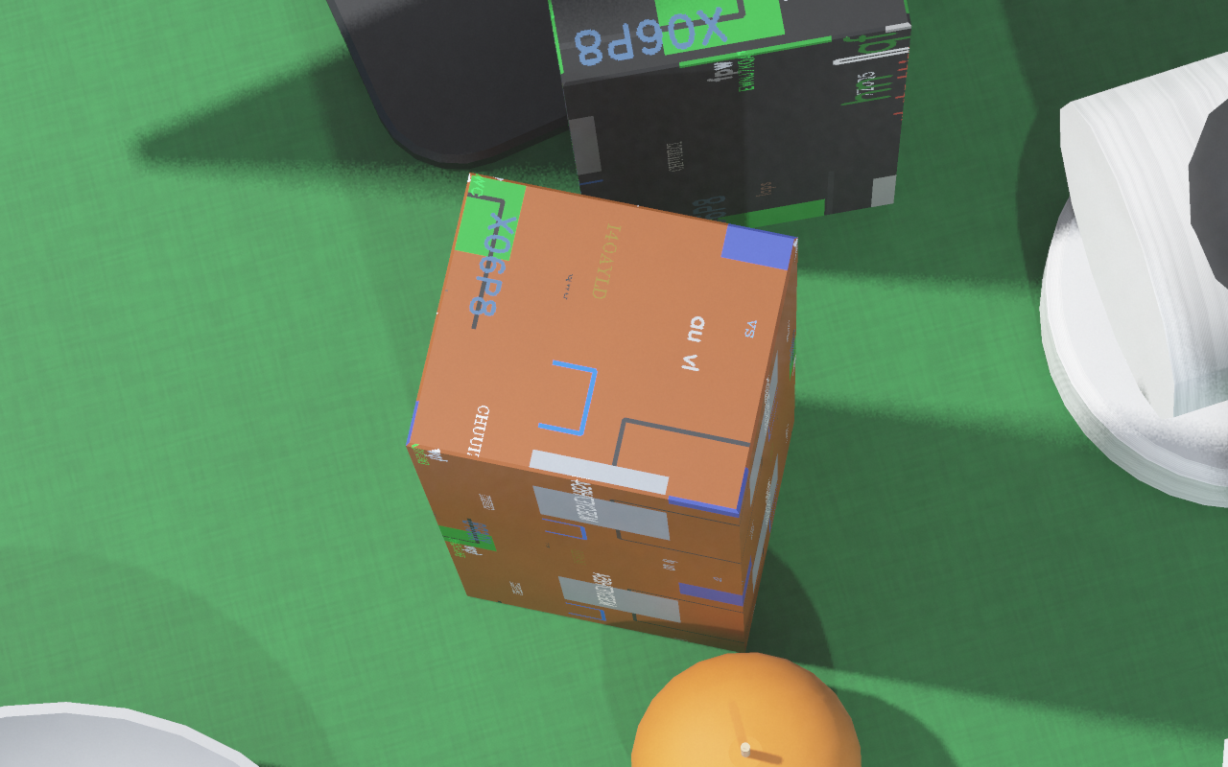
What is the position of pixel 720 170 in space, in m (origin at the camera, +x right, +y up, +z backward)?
(0.029, 0.059, -1.107)

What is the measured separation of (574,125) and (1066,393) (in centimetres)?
18.2

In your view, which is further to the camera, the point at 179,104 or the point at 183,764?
the point at 179,104

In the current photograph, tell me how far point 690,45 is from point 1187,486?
0.215 meters

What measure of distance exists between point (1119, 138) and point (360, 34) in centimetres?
26.4

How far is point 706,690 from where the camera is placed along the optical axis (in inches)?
42.74

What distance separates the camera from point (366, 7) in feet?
3.872

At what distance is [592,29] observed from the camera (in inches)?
39.96

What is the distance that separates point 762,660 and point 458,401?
0.174 m

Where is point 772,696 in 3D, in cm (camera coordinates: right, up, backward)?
(4.3, -8.5, -108.3)

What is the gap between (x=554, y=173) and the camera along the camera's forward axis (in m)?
1.176

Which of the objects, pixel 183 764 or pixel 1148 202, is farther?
pixel 183 764

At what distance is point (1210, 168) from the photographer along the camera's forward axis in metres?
0.974

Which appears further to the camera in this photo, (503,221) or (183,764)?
(183,764)

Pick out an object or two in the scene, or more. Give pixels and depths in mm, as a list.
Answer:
- box (735, 104): 1051 mm

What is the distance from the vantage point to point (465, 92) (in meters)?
1.173

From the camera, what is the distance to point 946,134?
1.175 m

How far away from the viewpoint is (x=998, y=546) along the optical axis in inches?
45.09
